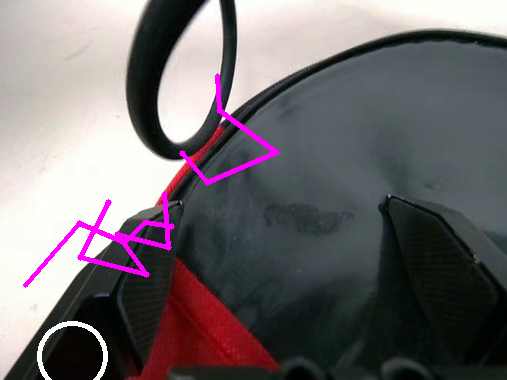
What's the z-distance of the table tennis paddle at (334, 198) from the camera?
~0.108 m.
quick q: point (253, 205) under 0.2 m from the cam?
Yes.
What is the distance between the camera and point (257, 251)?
~0.100 m.
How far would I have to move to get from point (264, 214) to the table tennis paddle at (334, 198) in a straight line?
~0.025 m.
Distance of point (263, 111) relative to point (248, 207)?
~0.039 m.
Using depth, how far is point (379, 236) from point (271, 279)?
~0.038 m.
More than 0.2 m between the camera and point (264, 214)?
No.
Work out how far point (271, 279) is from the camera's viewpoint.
~0.096 m.
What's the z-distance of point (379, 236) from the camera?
~0.100 m.
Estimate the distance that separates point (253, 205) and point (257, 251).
~0.016 m.
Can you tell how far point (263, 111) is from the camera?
~0.120 m.
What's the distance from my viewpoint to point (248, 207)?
~0.106 m.
